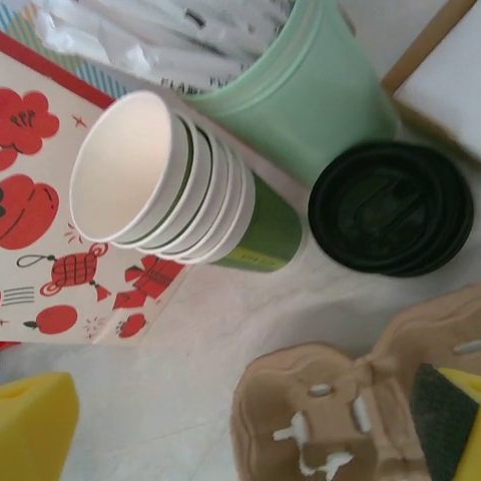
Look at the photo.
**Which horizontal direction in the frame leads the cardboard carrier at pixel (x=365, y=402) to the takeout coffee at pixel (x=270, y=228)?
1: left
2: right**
1

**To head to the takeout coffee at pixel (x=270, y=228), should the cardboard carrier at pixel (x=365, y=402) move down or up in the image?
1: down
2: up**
2

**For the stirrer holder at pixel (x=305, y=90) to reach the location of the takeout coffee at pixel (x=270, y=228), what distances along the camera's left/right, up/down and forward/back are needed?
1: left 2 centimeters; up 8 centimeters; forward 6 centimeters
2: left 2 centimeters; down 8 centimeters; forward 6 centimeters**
2

